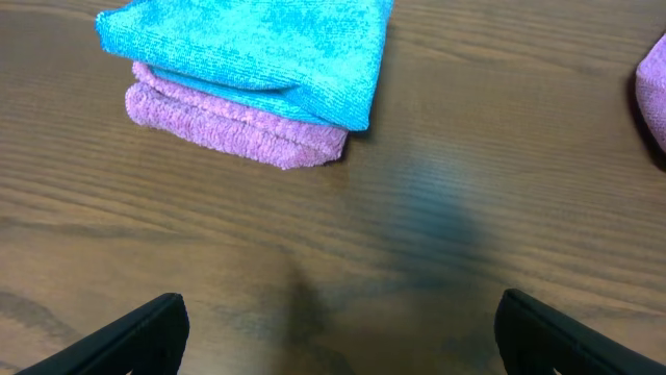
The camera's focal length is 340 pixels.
Measured only along the gripper's pointing direction, how far away from the fingertips is the purple cloth at (227,126) (inches)? Reply in plain English.
Answer: 5.5 inches from the fingertips.
Work out how much the end effector should move sideways and vertically to point at the purple cloth at (227,126). In inches, please. Reply in plain English.
Answer: The move is 2.7 inches left and 0.5 inches up.
